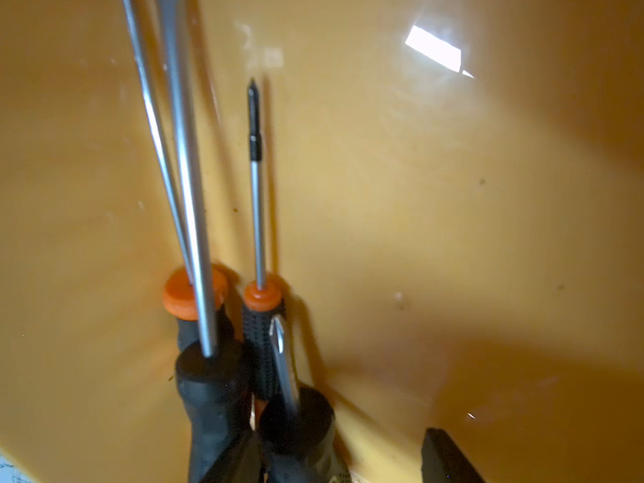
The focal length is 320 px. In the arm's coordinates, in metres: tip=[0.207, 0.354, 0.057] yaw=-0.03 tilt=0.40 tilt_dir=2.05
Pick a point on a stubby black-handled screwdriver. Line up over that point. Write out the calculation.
Stubby black-handled screwdriver: pixel (306, 461)
Spot straight below the gripper: (351, 418)
Offset right in the image ≈ -0.012 m
Offset up in the image ≈ -0.005 m
Image right, in the arm's axes = (cos(yaw), sin(yaw)) = (cos(-0.03), sin(-0.03)) = (1.000, -0.030)
Image up, in the arm's axes = (-sin(yaw), cos(yaw)) = (0.030, 1.000)
Move = offset right × image right + offset up × image up = -0.012 × (1.000, -0.030) + (-0.005) × (0.030, 1.000) = (-0.012, -0.005) m
Target = tip + move = (0.207, 0.354) + (-0.012, -0.005) = (0.195, 0.349) m
Length of the move = √((-0.012)² + (-0.005)²) = 0.013 m
Lined up before the move (within 0.02 m)? 0.013 < 0.02, so yes
